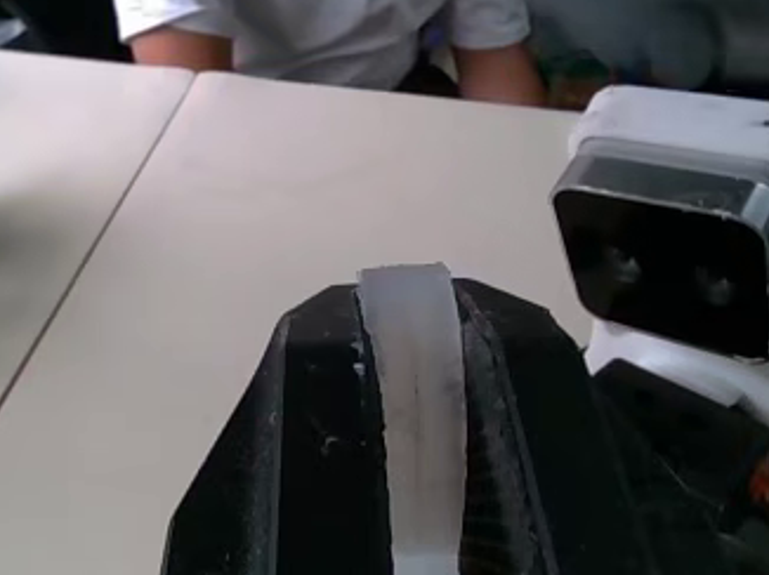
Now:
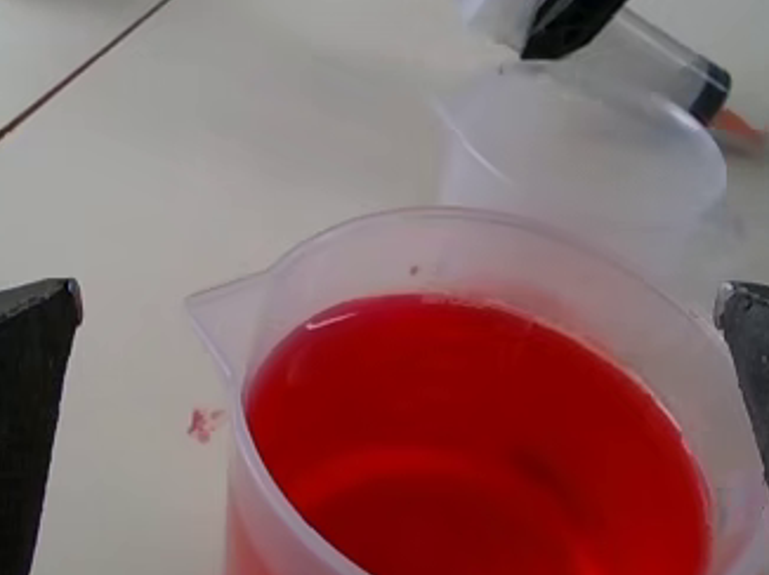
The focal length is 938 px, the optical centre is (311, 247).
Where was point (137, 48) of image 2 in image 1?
[18, 414]
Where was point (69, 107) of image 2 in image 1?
out of view
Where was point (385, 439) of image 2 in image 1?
out of view
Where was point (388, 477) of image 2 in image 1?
out of view
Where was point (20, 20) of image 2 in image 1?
out of view
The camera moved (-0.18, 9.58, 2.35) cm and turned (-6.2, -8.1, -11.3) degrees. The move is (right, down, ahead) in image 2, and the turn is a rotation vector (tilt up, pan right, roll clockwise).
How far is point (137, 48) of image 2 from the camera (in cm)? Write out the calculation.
Same point in image 1: (18, 414)
Lens distortion: small
Without the rotation = (18, 414) rotated by (6.2, 8.1, 11.3) degrees = (144, 262)
Parallax in y = 262 - 48 = 214 px
Pixels from centre = 262 - 247 = 15 px
Depth = (focal length * move down - pixels from centre * move ahead) / parallax = (938 * 9.58 - 15 * 2.35) / 214 = (8986.04 - 35.25) / 214 = 8950.79 / 214 = 41.8 cm
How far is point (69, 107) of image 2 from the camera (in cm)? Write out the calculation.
Same point in image 1: out of view, so can't triangulate
Depth ≈ 37.2 cm
